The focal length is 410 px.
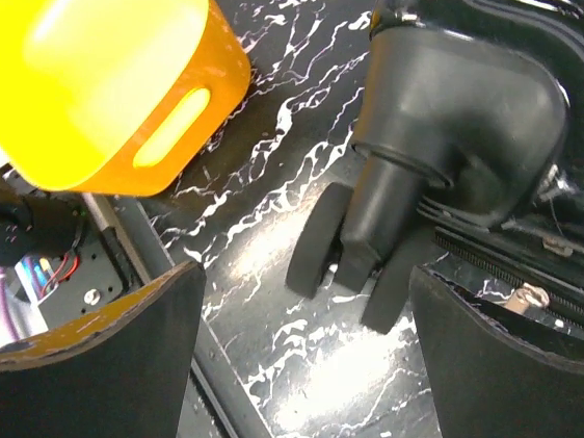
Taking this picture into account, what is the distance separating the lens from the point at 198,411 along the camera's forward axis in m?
0.39

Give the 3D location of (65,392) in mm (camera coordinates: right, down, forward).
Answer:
(-37, 28, 67)

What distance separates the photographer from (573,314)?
202 millimetres

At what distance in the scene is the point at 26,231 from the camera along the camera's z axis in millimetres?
364

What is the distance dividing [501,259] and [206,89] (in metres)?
0.25

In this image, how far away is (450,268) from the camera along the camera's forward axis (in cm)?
33.2

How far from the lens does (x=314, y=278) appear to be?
167 millimetres

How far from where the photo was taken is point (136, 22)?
45.0 cm

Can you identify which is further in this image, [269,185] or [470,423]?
[269,185]

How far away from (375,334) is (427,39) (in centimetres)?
26.8

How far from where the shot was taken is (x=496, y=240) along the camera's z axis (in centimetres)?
19.6

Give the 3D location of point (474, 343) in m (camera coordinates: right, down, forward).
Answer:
(0.041, 0.028, 0.090)

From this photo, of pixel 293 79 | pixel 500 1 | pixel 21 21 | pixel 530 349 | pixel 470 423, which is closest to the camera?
pixel 530 349

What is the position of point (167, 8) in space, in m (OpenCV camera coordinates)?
(-0.133, -0.224, 0.440)

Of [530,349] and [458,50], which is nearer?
[530,349]

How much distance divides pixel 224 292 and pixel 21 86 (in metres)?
0.32

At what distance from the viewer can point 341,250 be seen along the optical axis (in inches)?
6.69

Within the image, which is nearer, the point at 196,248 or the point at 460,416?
the point at 460,416

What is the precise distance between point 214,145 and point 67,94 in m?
0.20

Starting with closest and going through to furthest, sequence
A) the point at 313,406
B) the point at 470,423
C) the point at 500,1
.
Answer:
the point at 470,423 < the point at 500,1 < the point at 313,406

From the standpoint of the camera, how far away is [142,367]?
0.10m

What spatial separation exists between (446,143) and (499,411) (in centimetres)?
8.6

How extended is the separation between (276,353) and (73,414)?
0.32m
